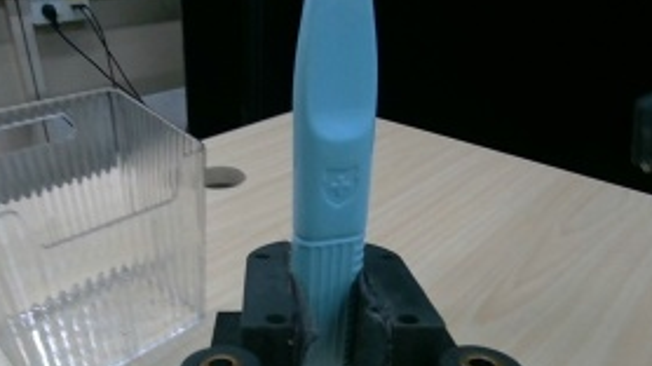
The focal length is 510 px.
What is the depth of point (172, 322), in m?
0.278
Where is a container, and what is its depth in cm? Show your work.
Location: (62, 177)
Opposite edges: (33, 103), (147, 347)
Size in pixels = √((147 − 33)² + (347 − 103)²) = 269 px
True size ≈ 14.1 cm
Depth = focal length × true size / size in pixels = 510 × 14.1 / 269 = 26.7 cm
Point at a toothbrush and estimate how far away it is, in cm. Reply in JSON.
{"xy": [336, 45], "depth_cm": 6.3}
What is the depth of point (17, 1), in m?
1.350
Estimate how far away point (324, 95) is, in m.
0.066
